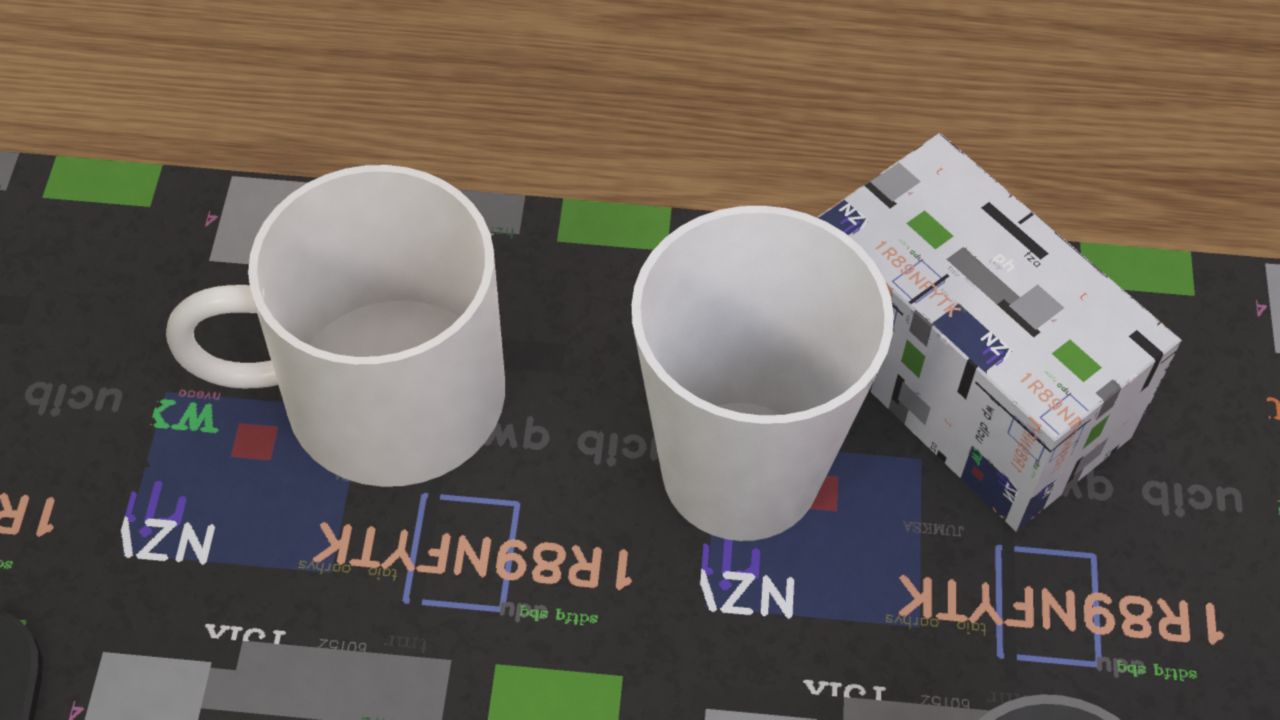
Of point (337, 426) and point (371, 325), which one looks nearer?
point (337, 426)

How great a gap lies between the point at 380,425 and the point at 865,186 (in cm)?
20.7

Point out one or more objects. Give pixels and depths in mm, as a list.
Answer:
- cup [756, 351]: 694 mm

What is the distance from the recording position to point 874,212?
0.69m

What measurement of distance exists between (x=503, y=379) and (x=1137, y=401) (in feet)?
0.81

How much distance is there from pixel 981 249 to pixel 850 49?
1.36 meters

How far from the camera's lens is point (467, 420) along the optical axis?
68.5 cm

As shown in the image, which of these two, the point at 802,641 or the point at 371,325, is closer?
the point at 802,641

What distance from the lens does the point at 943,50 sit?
2.00 m

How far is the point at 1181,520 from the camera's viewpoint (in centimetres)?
69.9

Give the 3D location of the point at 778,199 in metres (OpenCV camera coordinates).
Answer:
(0.146, -0.169, 1.888)

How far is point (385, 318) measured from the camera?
0.74 metres

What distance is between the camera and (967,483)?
27.73 inches

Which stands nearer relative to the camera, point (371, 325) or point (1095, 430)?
point (1095, 430)

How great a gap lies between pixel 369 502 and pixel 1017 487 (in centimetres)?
24.9

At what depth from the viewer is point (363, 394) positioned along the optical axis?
642 millimetres

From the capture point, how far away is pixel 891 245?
0.68m

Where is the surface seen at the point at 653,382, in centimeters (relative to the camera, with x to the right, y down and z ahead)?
(0.5, 0.8, 61.0)
